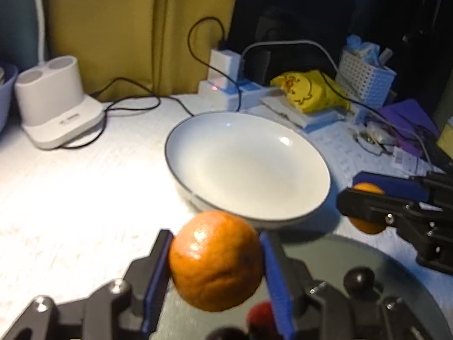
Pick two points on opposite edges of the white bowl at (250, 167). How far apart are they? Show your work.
True span ≈ 17.1 cm
Edge pixels: (165, 142), (328, 194)
Span in the image = √((328 − 165)² + (194 − 142)²) = 171 px
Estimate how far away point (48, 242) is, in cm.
17.7
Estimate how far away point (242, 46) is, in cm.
45.0
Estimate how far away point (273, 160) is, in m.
0.31
